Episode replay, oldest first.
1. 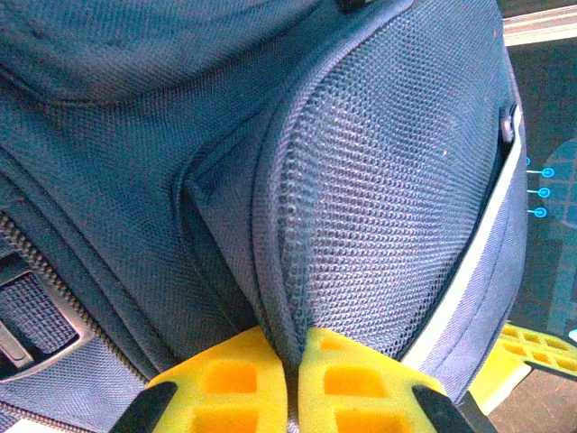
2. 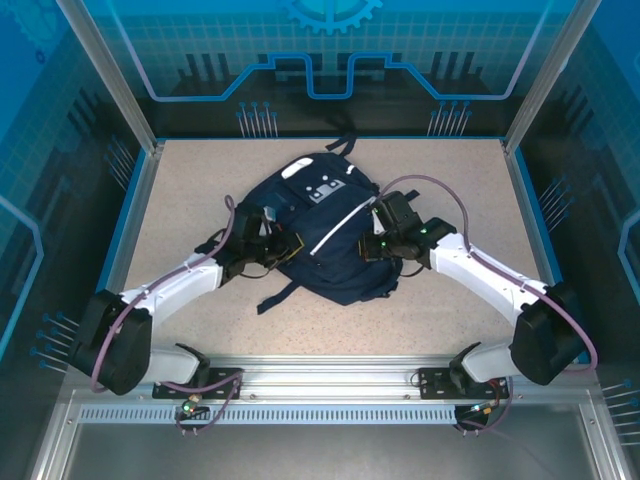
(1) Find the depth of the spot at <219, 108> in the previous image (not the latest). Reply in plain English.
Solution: About 10.1 centimeters.
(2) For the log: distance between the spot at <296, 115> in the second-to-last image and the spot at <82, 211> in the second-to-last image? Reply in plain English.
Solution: Somewhere around 5.9 centimeters.
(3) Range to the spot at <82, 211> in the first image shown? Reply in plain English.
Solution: The spot at <82, 211> in the first image shown sits about 8.9 centimeters away.
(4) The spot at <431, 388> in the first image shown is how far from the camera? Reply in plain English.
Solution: Roughly 6.1 centimeters.
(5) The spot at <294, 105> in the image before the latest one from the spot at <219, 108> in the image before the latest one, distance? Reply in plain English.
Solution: Best guess: 3.4 centimeters.
